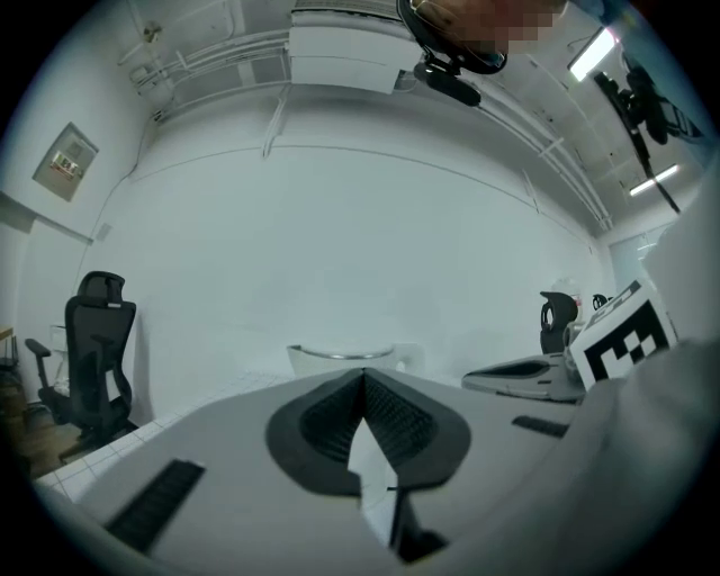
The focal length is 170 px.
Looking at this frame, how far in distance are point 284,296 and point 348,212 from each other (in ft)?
1.65

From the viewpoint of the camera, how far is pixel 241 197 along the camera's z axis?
71.2 centimetres

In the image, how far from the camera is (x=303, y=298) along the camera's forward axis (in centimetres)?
69.7

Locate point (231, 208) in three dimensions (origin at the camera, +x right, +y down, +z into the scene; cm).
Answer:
(-66.8, -40.2, 69.4)

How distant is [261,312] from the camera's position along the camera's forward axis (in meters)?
0.66

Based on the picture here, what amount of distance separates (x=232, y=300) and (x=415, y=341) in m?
0.86

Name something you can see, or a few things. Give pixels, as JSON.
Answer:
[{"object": "kettle", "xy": [342, 358]}]

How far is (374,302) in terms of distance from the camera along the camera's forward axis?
747 mm

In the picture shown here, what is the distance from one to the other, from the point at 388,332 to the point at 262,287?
1.938 ft

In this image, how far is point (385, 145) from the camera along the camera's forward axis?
92.3cm

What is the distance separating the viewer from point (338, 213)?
0.79m

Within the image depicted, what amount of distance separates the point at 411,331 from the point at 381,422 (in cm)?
72.1

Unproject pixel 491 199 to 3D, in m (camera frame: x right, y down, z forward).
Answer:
(0.992, -0.670, 1.023)

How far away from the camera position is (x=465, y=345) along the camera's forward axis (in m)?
0.81

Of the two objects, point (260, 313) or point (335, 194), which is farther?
point (335, 194)

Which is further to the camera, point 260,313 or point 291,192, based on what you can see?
point 291,192

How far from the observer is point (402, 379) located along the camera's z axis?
0.09 m

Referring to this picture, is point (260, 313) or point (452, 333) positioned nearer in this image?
point (260, 313)
